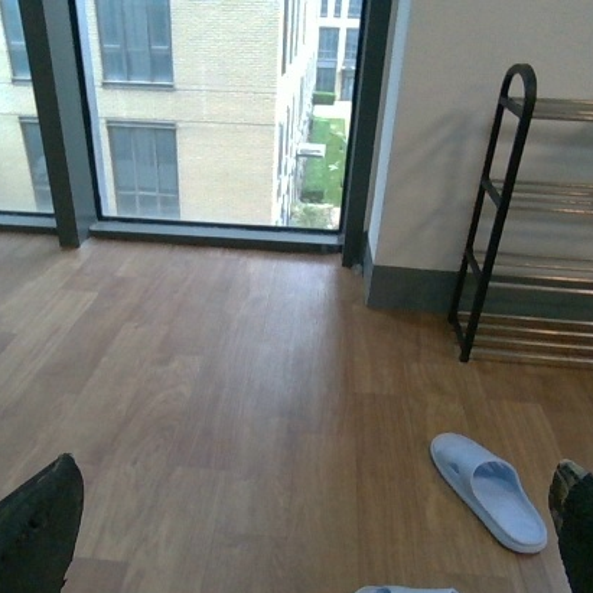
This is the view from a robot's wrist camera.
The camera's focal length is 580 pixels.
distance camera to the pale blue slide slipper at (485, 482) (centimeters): 78.9
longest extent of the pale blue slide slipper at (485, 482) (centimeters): 21.1
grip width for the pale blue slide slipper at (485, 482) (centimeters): 8.3
